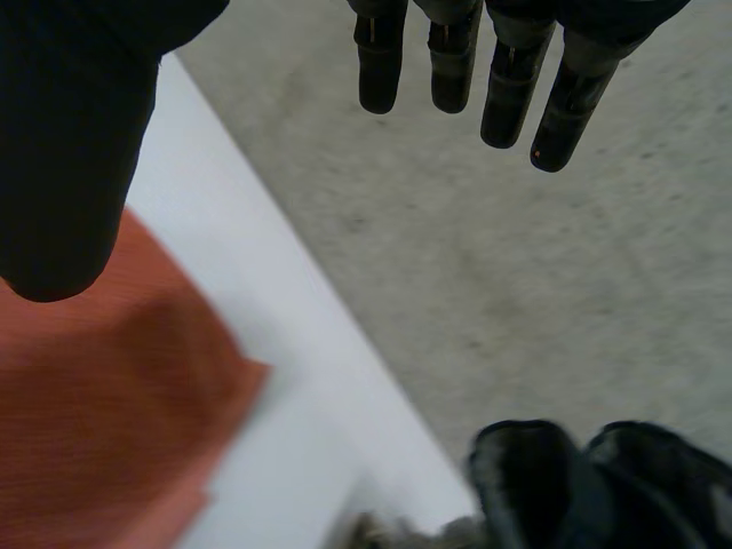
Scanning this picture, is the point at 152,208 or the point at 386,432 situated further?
the point at 386,432

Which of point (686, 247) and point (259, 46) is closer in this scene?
point (686, 247)

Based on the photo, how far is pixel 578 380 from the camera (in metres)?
0.502

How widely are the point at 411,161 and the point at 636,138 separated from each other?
0.237 metres

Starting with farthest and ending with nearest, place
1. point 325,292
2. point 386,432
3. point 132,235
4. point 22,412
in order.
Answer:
point 325,292, point 386,432, point 132,235, point 22,412

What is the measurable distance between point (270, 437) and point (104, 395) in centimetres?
11.7

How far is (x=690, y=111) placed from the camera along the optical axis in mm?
448

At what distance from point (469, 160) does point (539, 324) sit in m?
0.201

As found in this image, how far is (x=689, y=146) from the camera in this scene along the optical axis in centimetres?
45.1

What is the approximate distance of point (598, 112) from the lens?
470mm

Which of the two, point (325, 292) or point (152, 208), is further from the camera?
point (325, 292)

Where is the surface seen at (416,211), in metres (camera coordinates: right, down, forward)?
(0.065, -0.071, 0.534)

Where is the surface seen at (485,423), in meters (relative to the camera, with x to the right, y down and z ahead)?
(0.147, 0.182, 0.535)

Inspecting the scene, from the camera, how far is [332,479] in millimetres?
329

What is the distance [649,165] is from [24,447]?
547 mm

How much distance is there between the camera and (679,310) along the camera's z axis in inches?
18.38

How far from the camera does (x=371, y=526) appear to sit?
1.008 ft

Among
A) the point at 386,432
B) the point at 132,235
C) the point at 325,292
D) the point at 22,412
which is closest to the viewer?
the point at 22,412

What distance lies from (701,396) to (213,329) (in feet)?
1.621

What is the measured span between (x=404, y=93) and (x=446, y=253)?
0.635 ft

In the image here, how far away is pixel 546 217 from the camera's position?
1.623ft

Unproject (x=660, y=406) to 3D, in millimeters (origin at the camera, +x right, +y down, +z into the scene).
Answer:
(321, 146, 480)

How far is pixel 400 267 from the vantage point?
0.546 meters
